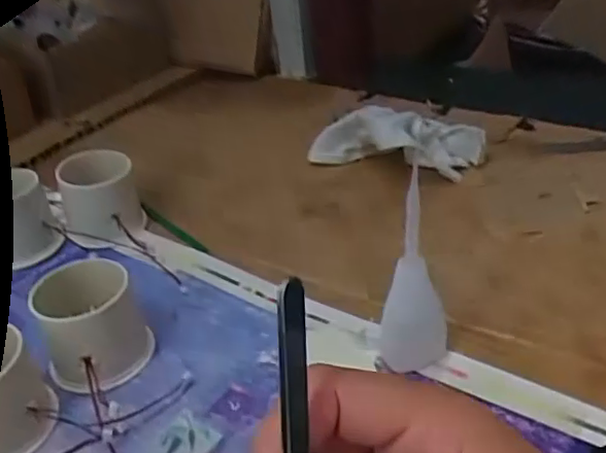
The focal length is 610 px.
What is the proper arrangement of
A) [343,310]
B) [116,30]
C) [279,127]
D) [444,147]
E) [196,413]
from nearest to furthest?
[196,413], [343,310], [444,147], [279,127], [116,30]

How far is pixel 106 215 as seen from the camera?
1.375 ft

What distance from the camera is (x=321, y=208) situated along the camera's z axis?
0.457m

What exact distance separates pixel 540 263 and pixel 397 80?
2.490 feet

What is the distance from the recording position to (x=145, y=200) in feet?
1.568

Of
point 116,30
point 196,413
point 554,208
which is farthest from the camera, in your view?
point 116,30

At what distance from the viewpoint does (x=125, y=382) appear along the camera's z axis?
0.327 m

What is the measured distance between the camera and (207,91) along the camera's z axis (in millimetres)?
677

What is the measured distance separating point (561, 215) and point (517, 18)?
6.240 ft

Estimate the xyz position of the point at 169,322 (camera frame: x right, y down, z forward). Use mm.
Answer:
(-79, 57, 363)

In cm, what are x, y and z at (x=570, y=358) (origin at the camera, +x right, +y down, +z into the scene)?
(13.7, 6.8, 31.4)

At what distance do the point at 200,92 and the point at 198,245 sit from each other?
0.311m

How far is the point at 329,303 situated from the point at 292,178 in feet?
0.488

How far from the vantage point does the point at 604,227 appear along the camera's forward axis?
16.18 inches

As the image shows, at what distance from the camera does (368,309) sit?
0.365 metres

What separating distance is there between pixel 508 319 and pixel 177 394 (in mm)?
185

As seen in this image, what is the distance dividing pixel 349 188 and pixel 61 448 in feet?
0.911

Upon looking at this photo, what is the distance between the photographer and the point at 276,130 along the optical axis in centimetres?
57.6

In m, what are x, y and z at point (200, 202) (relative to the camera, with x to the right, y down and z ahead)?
(-0.081, -0.019, 0.482)

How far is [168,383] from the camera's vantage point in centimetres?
32.6

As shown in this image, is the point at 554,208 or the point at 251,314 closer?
the point at 251,314

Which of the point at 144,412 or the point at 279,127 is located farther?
the point at 279,127

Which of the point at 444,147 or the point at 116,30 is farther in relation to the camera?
the point at 116,30
